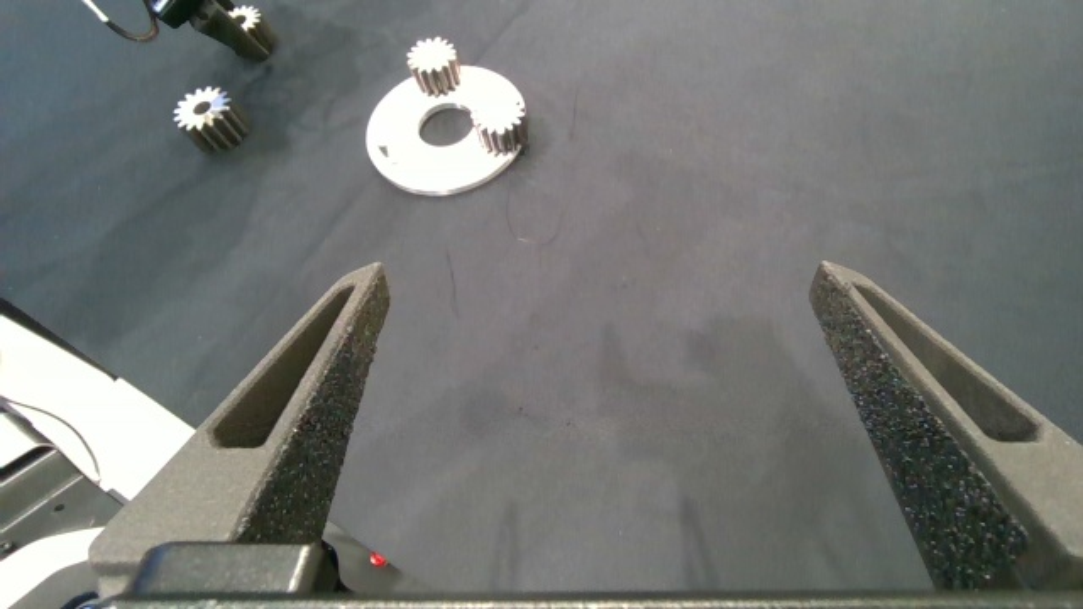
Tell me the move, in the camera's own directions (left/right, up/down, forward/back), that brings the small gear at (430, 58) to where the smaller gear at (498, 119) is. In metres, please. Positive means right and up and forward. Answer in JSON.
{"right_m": 0.060, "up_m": -0.063, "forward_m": -0.032}
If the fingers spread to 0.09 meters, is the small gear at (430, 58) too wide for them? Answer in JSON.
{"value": false}
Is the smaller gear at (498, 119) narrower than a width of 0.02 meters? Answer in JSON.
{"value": false}
